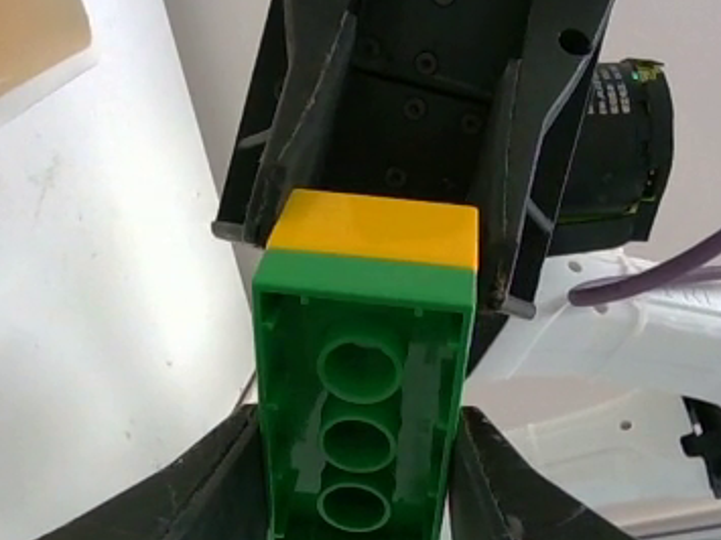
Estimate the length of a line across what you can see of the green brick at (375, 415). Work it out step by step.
Actual size ~ 3.1 cm
Opposite edges: (261, 403), (455, 424)
Size in pixels = sqrt((455 - 261)**2 + (424 - 403)**2) = 195 px
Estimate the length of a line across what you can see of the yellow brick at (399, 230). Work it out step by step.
Actual size ~ 3.1 cm
Opposite edges: (281, 218), (477, 238)
Size in pixels = sqrt((477 - 281)**2 + (238 - 218)**2) = 197 px
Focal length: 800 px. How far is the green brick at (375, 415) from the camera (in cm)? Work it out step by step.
Depth = focal length * actual size / size in pixels = 800 * 3.1 / 195 = 12.7 cm
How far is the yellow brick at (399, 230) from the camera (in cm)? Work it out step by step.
Depth = focal length * actual size / size in pixels = 800 * 3.1 / 197 = 12.6 cm
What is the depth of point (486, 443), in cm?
12.1
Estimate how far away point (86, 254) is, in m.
0.457
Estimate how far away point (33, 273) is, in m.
0.399
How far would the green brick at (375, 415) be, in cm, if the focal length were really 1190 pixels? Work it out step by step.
Depth = focal length * actual size / size in pixels = 1190 * 3.1 / 195 = 18.9 cm
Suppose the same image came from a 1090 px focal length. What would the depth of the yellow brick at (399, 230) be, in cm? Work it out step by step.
Depth = focal length * actual size / size in pixels = 1090 * 3.1 / 197 = 17.2 cm
